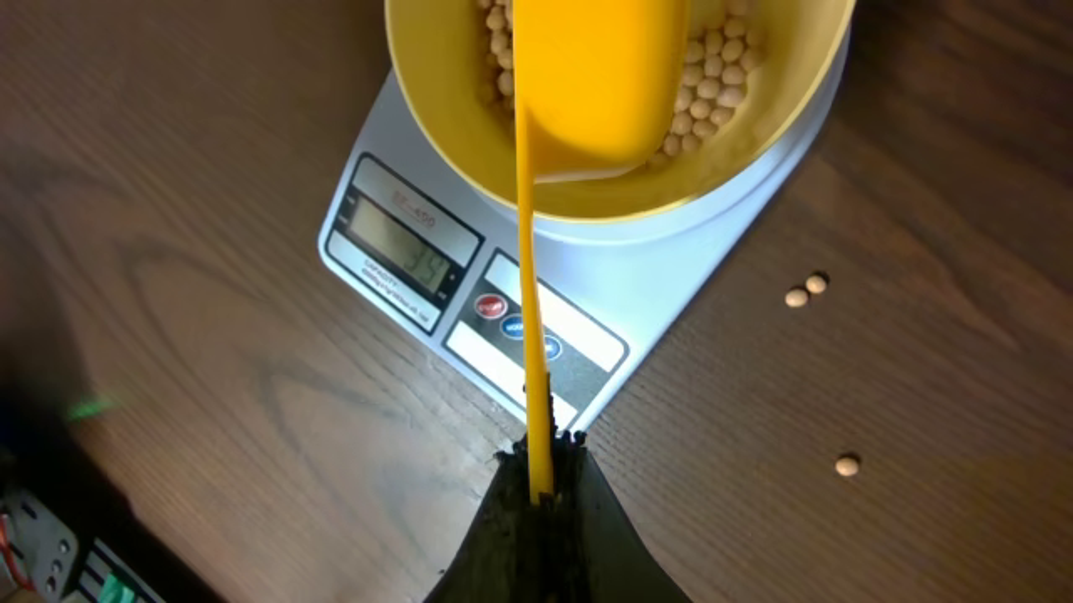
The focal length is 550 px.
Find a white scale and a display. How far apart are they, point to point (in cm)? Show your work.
White scale: at (419, 240), depth ~ 23.5 cm
Display: at (374, 225), depth ~ 24.2 cm
Gap in the image plane ~ 2.3 cm
Depth gap = 24.2 - 23.5 = 0.7 cm
Distance = sqrt(gap in the image plane**2 + depth gap**2) = sqrt(2.3**2 + 0.7**2) = 2.4 cm
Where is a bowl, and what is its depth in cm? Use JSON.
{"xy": [438, 32], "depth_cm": 16.7}
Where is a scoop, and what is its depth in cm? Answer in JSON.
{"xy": [567, 47], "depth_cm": 9.5}
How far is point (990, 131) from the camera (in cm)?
18.2
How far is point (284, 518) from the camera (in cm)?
31.7
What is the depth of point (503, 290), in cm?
22.7
